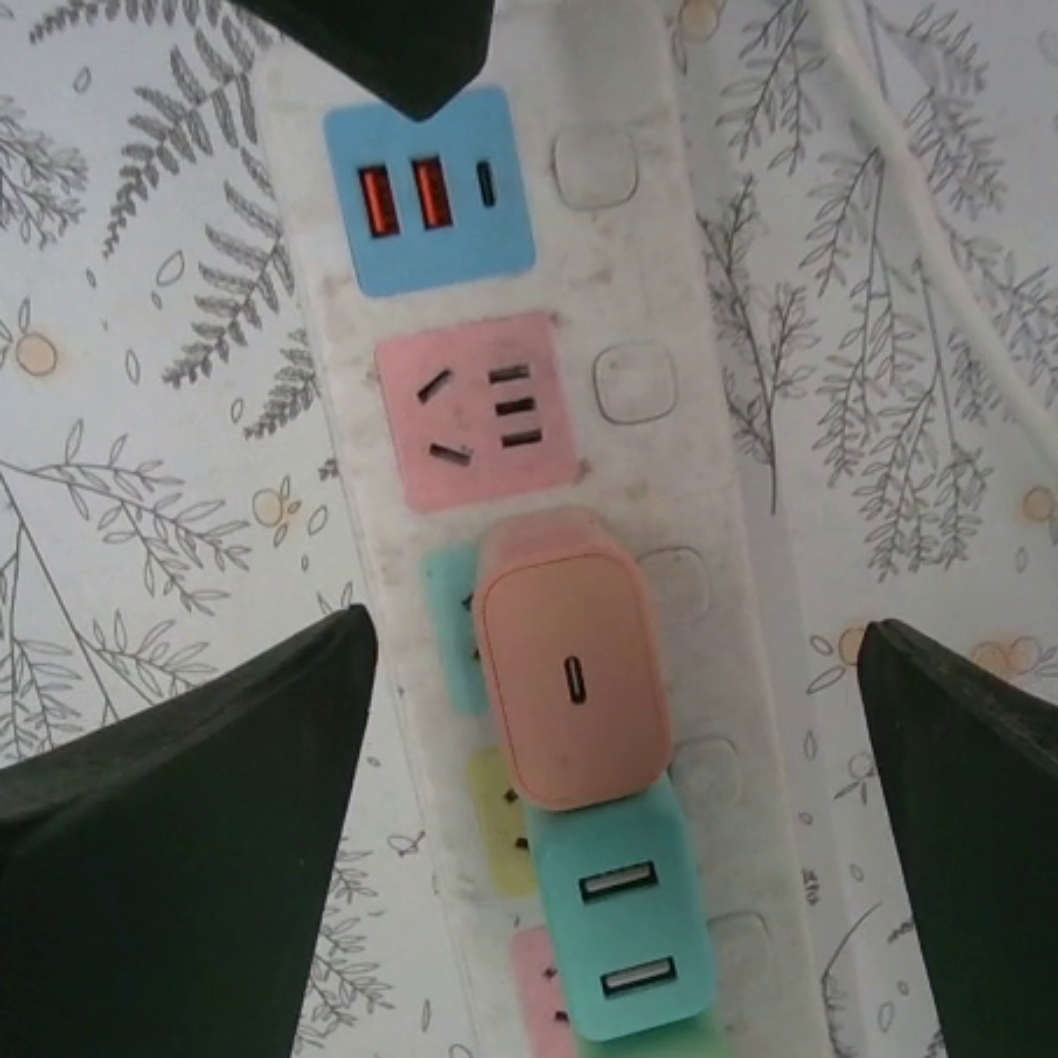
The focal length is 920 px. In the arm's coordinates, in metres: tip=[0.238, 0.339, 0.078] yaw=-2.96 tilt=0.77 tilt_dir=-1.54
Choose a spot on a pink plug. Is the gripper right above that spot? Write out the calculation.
Pink plug: at (571, 690)
Spot straight below the gripper: (615, 635)
Gap right in the picture ≈ -0.008 m
Gap up in the picture ≈ -0.008 m
Picture right, in the arm's axes = (cos(yaw), sin(yaw)) = (cos(-2.96), sin(-2.96)) = (-0.984, -0.181)
Picture up, in the arm's axes = (-sin(yaw), cos(yaw)) = (0.181, -0.984)
Move = gap right * picture right + gap up * picture up = -0.008 * (-0.984, -0.181) + (-0.008) * (0.181, -0.984) = (0.006, 0.009) m
Goal = tip + move = (0.238, 0.339) + (0.006, 0.009) = (0.244, 0.348) m
Distance to move = sqrt(0.006^2 + 0.009^2) = 0.011 m
Lined up (within 0.02 m)? 0.011 < 0.02, so yes
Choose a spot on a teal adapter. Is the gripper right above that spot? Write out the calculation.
Teal adapter: at (620, 921)
Spot straight below the gripper: (615, 635)
Gap right in the picture ≈ 0.000 m
Gap up in the picture ≈ -0.046 m
Picture right, in the arm's axes = (cos(yaw), sin(yaw)) = (cos(-2.96), sin(-2.96)) = (-0.984, -0.181)
Picture up, in the arm's axes = (-sin(yaw), cos(yaw)) = (0.181, -0.984)
Move = gap right * picture right + gap up * picture up = 0.000 * (-0.984, -0.181) + (-0.046) * (0.181, -0.984) = (-0.008, 0.045) m
Goal = tip + move = (0.238, 0.339) + (-0.008, 0.045) = (0.230, 0.384) m
Distance to move = sqrt((-0.008)^2 + 0.045^2) = 0.046 m
Lined up (within 0.02 m)? 0.046 >= 0.02, so no
